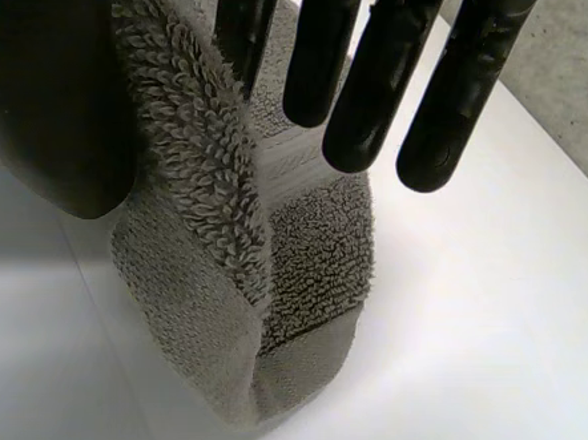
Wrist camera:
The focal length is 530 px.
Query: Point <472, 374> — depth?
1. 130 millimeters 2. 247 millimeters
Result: 2
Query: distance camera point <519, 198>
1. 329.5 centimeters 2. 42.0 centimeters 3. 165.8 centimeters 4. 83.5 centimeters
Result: 2
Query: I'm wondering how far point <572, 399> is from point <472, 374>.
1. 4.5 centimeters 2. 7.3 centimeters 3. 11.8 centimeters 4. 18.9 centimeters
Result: 2
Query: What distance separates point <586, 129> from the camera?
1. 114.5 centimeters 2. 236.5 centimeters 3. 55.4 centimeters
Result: 3
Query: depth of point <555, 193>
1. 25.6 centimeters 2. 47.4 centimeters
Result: 2
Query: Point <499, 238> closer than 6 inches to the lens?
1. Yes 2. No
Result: 2
